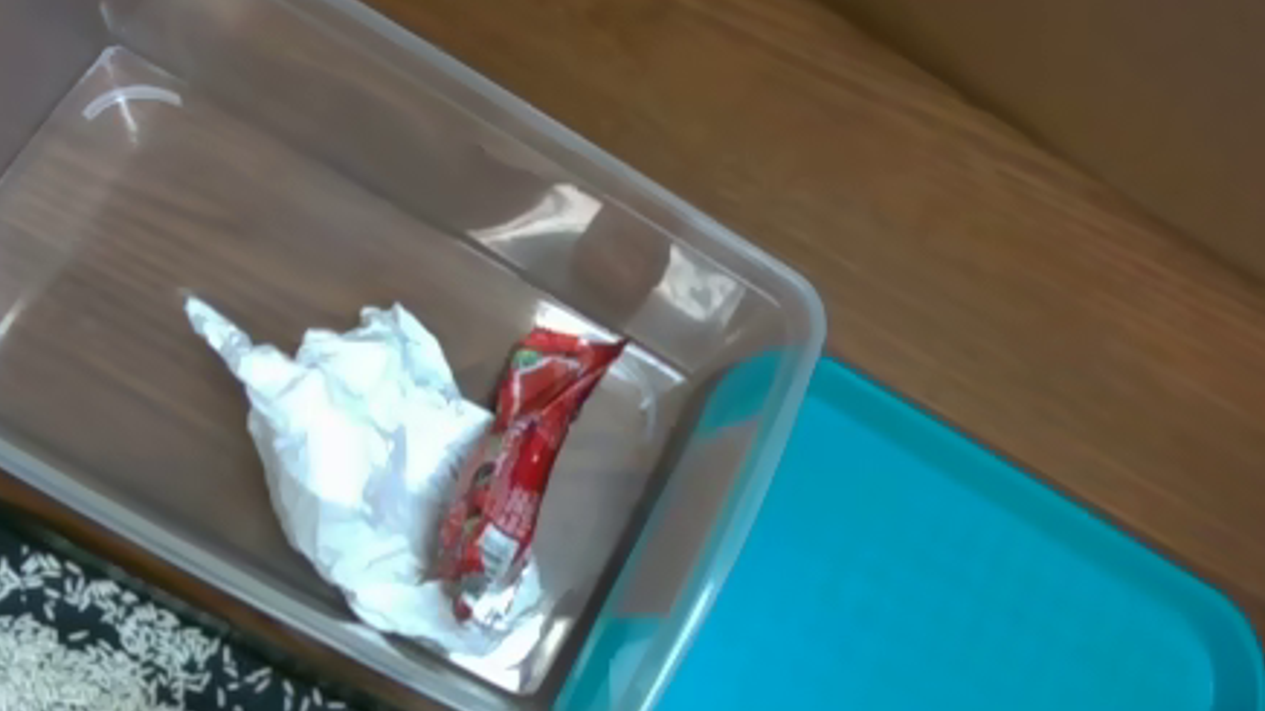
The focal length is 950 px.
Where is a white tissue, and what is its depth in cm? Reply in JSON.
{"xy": [367, 425], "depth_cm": 34.6}
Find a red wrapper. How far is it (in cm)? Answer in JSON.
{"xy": [561, 364], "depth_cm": 39.2}
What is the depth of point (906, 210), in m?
0.462
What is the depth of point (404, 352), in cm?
36.7
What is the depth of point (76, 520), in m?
0.358
